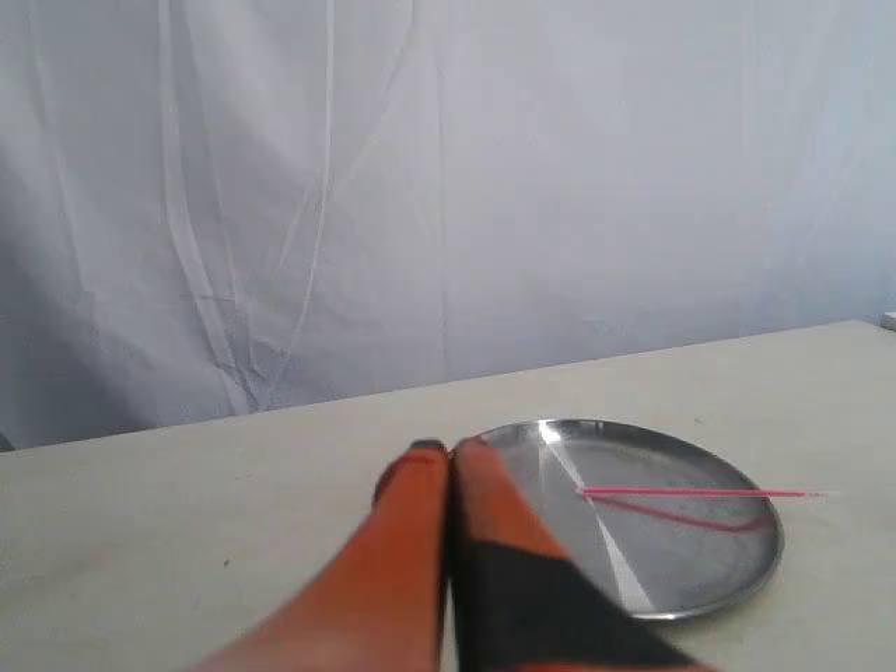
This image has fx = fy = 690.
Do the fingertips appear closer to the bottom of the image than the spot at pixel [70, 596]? no
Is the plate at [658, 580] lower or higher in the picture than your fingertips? lower
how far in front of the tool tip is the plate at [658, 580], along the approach around 26.6 cm
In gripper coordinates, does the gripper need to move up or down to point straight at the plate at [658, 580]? down
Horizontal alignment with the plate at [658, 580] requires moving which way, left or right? right
